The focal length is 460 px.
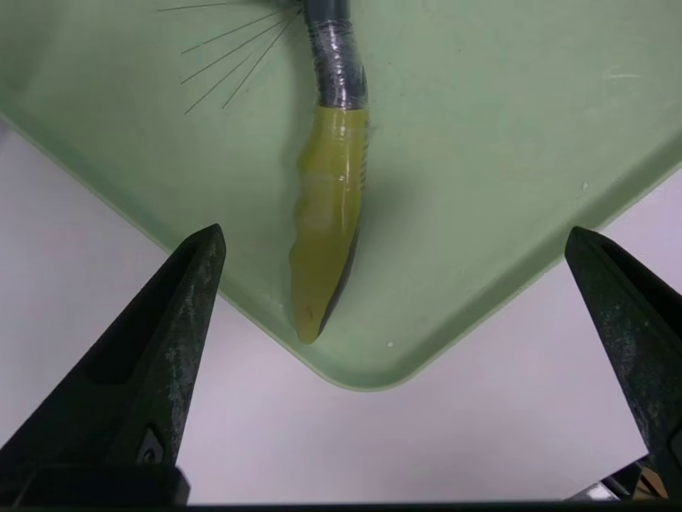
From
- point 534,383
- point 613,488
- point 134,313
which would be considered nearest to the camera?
point 134,313

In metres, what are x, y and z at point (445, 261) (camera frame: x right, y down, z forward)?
(0.051, 0.003, 0.220)

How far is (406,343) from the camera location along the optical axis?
24.0 centimetres

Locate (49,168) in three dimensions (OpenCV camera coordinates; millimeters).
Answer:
(-143, -43, 230)

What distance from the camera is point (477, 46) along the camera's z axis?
0.599 feet

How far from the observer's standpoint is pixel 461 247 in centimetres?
21.6

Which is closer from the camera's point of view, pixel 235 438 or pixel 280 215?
pixel 280 215

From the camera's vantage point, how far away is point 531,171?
0.651 ft

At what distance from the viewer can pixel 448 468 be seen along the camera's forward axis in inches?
10.79

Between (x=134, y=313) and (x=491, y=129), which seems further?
(x=491, y=129)

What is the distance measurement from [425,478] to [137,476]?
0.26 meters

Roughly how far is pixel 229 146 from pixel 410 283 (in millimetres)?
107

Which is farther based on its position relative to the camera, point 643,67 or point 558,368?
point 558,368

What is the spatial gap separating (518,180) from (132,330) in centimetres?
17.1

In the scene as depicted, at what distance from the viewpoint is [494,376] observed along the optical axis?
0.24 meters

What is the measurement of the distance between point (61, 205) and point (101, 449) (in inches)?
8.32

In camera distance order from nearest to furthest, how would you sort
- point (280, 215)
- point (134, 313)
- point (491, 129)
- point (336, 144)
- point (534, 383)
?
point (134, 313), point (336, 144), point (491, 129), point (280, 215), point (534, 383)

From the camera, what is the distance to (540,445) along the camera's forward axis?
25.9 cm

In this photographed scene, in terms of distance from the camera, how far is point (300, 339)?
22.5 cm

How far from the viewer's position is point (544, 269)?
209mm

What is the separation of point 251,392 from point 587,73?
0.23m

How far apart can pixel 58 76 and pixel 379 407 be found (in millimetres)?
229

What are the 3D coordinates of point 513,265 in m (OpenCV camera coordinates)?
(0.083, 0.005, 0.216)
